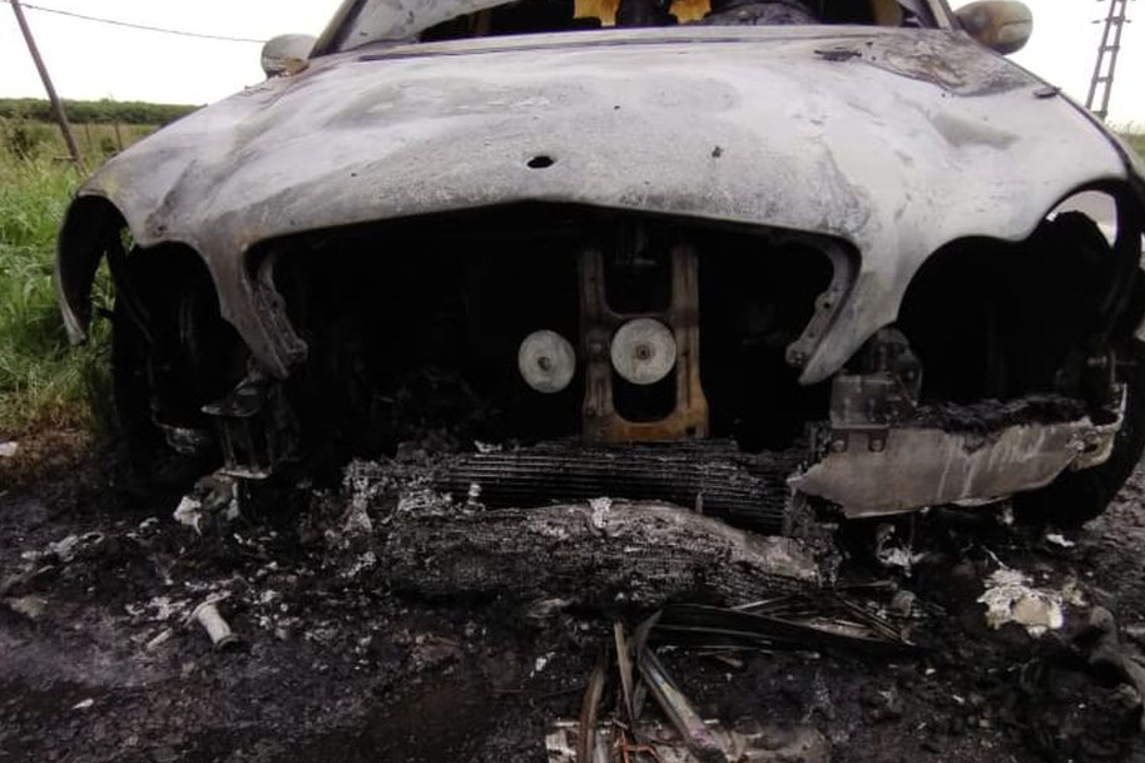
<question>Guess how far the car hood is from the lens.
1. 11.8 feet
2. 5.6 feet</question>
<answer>2.</answer>
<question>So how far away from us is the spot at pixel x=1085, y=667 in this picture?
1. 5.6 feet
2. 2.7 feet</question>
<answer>1.</answer>
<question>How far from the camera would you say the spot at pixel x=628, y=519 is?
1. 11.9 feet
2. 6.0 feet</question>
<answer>2.</answer>
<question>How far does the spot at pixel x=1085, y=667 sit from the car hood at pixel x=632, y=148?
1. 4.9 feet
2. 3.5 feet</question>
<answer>2.</answer>
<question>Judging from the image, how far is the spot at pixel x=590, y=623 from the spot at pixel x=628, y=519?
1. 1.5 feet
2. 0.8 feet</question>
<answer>2.</answer>
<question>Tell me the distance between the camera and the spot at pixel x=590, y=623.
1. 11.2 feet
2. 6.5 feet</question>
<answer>2.</answer>
